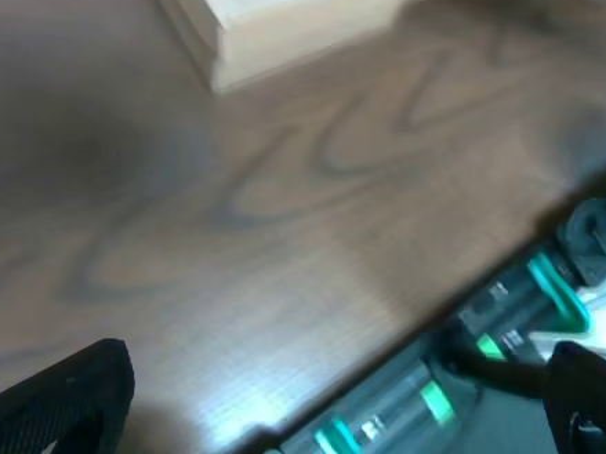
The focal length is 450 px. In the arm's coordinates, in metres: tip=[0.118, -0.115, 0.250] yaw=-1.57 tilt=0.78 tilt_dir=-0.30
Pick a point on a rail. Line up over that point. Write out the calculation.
Rail: at (443, 385)
Where the gripper would land: (235, 343)
Offset right in the picture ≈ 0.163 m
Offset up in the picture ≈ -0.031 m
Picture right, in the arm's axes = (cos(yaw), sin(yaw)) = (cos(-1.57), sin(-1.57)) = (0.001, -1.000)
Picture up, in the arm's axes = (-sin(yaw), cos(yaw)) = (1.000, 0.001)
Move = offset right × picture right + offset up × picture up = 0.163 × (0.001, -1.000) + (-0.031) × (1.000, 0.001) = (-0.031, -0.163) m
New position = tip + move = (0.118, -0.115) + (-0.031, -0.163) = (0.087, -0.278) m
Length of the move = √((-0.031)² + (-0.163)²) = 0.166 m
Lined up already (within 0.02 m)? 0.166 ≥ 0.02, so no
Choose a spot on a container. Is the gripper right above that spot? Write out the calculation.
Container: at (290, 7)
Where the gripper would land: (235, 343)
Offset right in the picture ≈ 0.013 m
Offset up in the picture ≈ 0.221 m
Picture right, in the arm's axes = (cos(yaw), sin(yaw)) = (cos(-1.57), sin(-1.57)) = (0.001, -1.000)
Picture up, in the arm's axes = (-sin(yaw), cos(yaw)) = (1.000, 0.001)
Move = offset right × picture right + offset up × picture up = 0.013 × (0.001, -1.000) + 0.221 × (1.000, 0.001) = (0.221, -0.013) m
New position = tip + move = (0.118, -0.115) + (0.221, -0.013) = (0.339, -0.128) m
Length of the move = √(0.221² + (-0.013)²) = 0.221 m
Lined up (within 0.02 m)? 0.221 ≥ 0.02, so no
